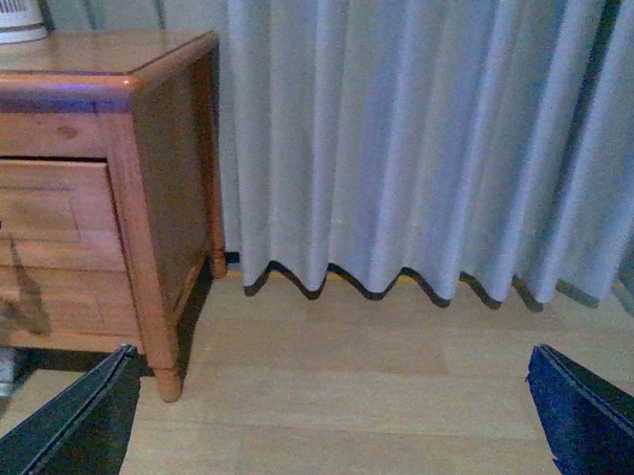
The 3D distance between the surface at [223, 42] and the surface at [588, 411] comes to 82.7 cm.
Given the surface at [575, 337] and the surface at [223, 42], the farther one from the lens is the surface at [575, 337].
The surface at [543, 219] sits 91.9 cm from the camera.
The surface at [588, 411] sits 8.3 cm from the camera.
